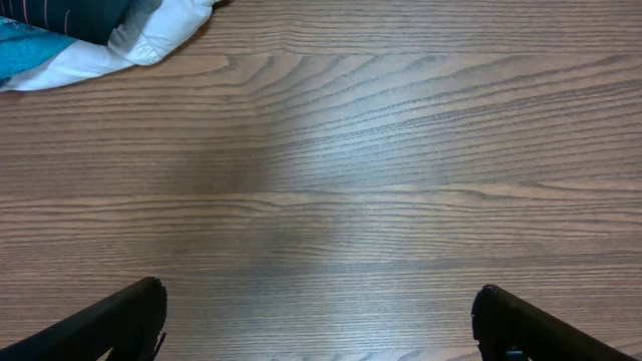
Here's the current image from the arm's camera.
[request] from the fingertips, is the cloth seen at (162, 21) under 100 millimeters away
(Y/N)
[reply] N.
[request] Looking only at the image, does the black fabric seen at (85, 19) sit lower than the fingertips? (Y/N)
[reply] N.
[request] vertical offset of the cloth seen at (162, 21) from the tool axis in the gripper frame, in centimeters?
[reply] It's 7.3 centimeters up.
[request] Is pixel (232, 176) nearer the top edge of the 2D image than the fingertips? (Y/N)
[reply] Y.
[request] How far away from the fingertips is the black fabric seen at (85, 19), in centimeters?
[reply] That's about 23.7 centimeters.
